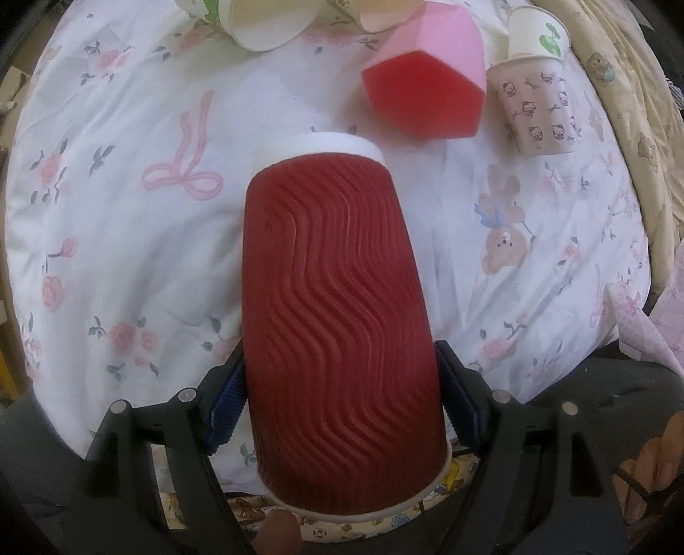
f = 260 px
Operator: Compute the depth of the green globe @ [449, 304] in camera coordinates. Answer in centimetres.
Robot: not in view
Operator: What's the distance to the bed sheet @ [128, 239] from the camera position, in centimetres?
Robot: roughly 10.5 cm
